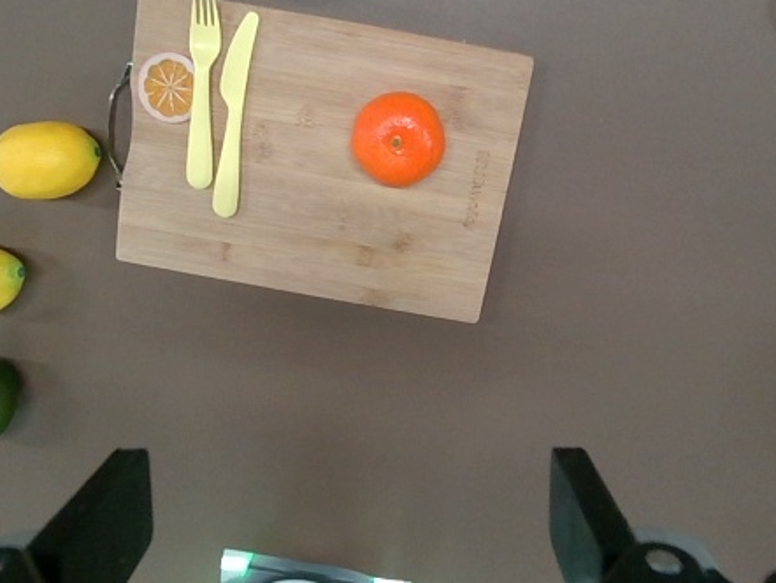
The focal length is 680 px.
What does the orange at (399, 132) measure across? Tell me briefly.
Close to 7.3 centimetres.
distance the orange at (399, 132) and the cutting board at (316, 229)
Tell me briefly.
roughly 12.7 centimetres
